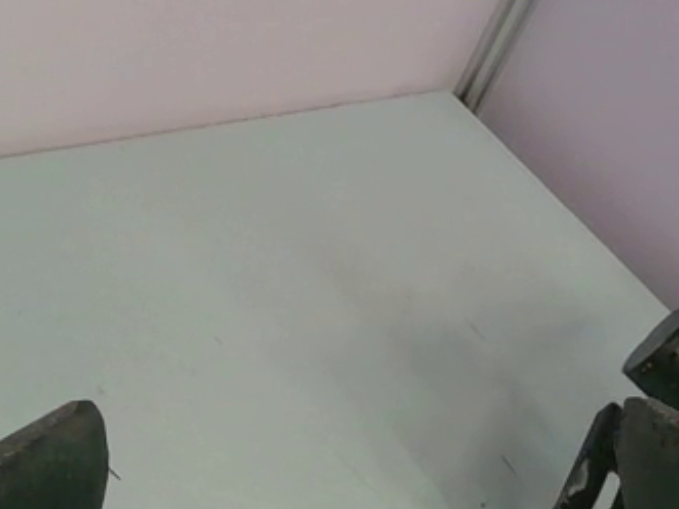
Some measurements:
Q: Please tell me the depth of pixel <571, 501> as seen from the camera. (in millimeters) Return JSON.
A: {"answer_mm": 547}
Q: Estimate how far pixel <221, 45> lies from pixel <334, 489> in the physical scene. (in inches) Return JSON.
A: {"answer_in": 16.5}
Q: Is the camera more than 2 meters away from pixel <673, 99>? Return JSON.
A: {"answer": false}
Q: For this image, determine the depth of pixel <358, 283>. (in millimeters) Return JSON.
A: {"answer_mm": 786}
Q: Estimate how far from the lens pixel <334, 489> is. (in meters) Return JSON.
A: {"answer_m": 0.624}
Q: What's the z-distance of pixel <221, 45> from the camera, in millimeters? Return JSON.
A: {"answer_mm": 818}
